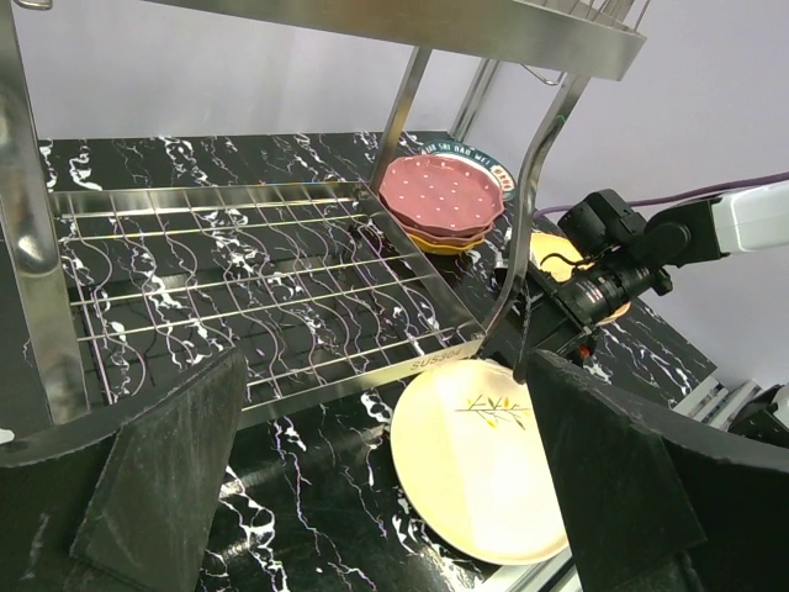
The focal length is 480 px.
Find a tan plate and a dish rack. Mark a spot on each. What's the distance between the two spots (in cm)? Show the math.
Tan plate: pixel (466, 444), depth ≈ 49.0 cm
Dish rack: pixel (141, 283), depth ≈ 50.6 cm
Difference across the image ≈ 38.0 cm
Depth difference = 50.6 - 49.0 = 1.6 cm
Total distance = √(difference across the image² + depth difference²) = √(38.0² + 1.6²) = 38.0 cm
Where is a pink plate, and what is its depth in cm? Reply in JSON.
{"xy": [441, 196], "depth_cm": 74.9}
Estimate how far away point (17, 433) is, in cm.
36.7
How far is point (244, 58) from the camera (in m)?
0.693
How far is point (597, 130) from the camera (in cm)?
84.9
